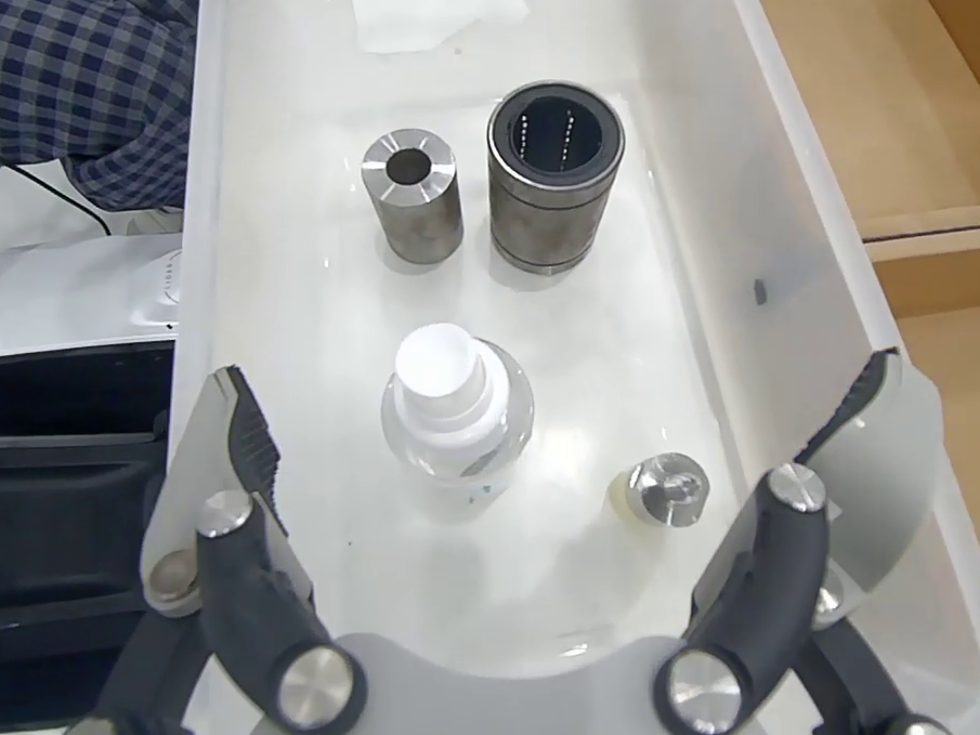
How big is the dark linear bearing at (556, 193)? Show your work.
Actual span ~ 8.0 cm
Edges: (556, 82), (556, 272)
Span in pixels = 272 - 82 = 190 px
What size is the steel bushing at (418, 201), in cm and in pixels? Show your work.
Actual span ~ 6.1 cm
Edges: (395, 130), (439, 262)
Span in pixels = sqrt((439 - 395)**2 + (262 - 130)**2) = 139 px
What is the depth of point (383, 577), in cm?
20.4
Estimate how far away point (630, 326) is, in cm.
24.4
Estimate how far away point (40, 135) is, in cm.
41.4
